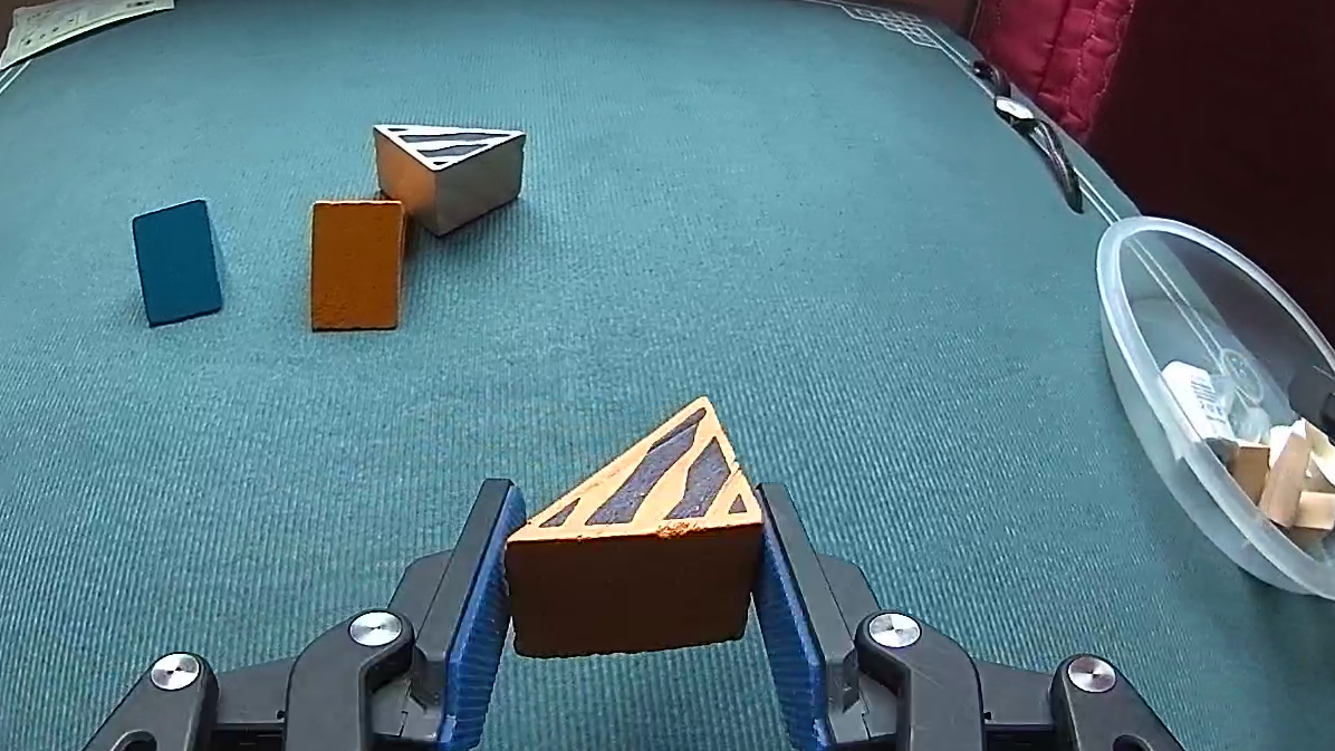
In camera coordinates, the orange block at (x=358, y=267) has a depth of 20.9 cm.
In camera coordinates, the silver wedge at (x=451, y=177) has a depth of 23.2 cm.
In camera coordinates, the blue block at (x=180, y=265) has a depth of 19.8 cm.
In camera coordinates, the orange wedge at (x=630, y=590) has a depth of 10.4 cm.
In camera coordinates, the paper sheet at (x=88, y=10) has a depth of 35.5 cm.
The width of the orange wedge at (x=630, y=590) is 4.0 cm.
